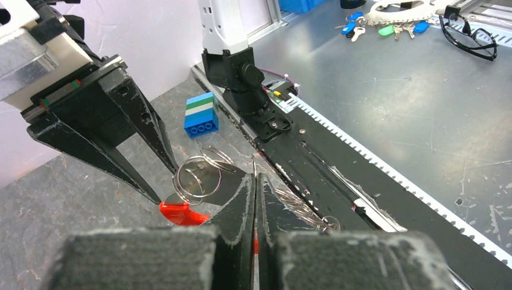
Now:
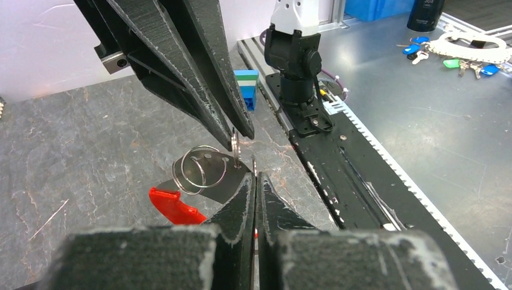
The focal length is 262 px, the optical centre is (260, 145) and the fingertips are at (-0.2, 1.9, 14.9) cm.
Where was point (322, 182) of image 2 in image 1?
[292, 178]
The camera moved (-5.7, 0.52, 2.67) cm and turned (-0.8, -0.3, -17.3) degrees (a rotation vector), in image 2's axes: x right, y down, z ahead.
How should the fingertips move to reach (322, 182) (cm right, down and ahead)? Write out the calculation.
In image 1: (292, 178)
Lens distortion: small
Corrected for the turn = (292, 178) rotated by (0.8, 0.3, 17.3) degrees = (283, 183)
Disparity in x = 283 - 322 = -39 px
Pixels from centre = 283 - 260 = 23 px
Depth = (focal length * move right - pixels from centre * move ahead) / disparity = (262 * (-5.7) - 23 * 2.67) / (-39) = (-1493.4 - 61.41) / (-39) = -1554.81 / (-39) = 39.9 cm
Right of the camera = (x - centre x) * depth / focal length = (322 - 260) * 39.9 / 262 = 9.4 cm
Down from the camera = (y - centre y) * depth / focal length = (182 - 145) * 39.9 / 262 = 5.6 cm
From the fingertips = (right, down, depth) - fingertips = (9.4, 5.6, 39.9) - (-0.2, 1.9, 14.9) = (9.6, 3.7, 25.0) cm
Would the fingertips close on that exact spot? no
